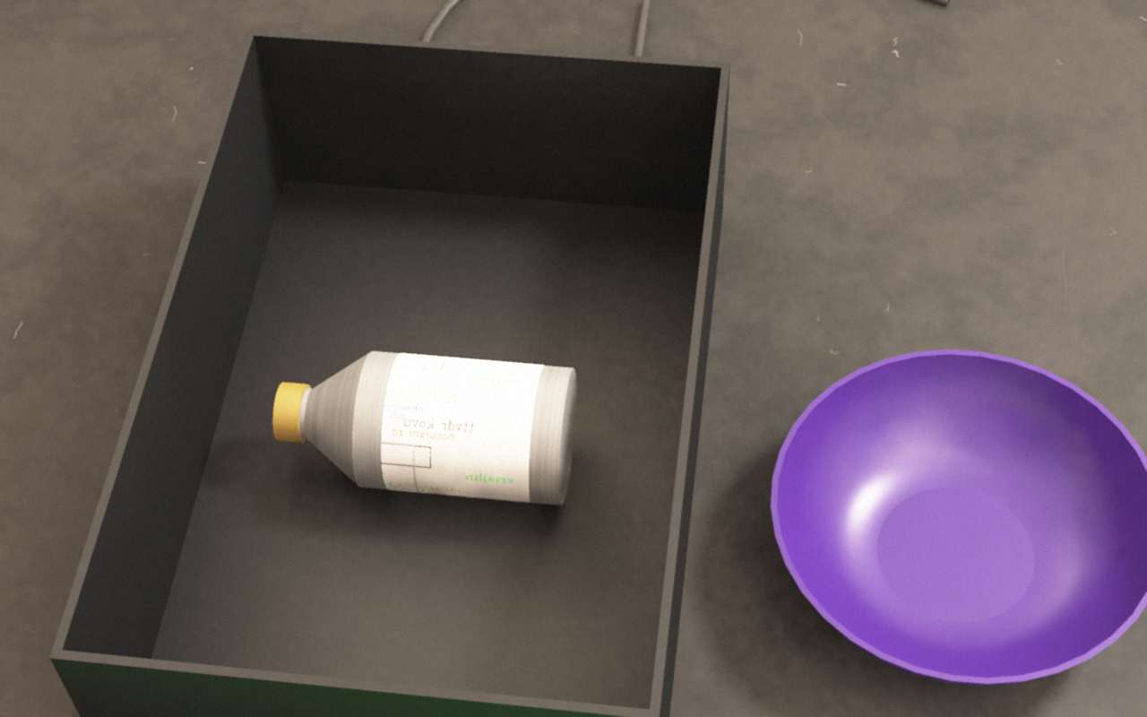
What's the z-distance of the bottle at (440,425) from the camera?
a: 604 mm
b: 964 mm
Answer: b
What's the z-distance of the bowl at (965,516) from the camera?
a: 570 mm
b: 997 mm
Answer: b
What's the z-distance of the point at (614,384) from the camera?
a: 509 mm
b: 1054 mm
Answer: b
What's the z-distance of the point at (676,410) from the camera?
a: 1042 mm
b: 1792 mm
Answer: a
What's the z-distance of the point at (1116,38) from the camera?
a: 1201 mm
b: 2339 mm
Answer: a
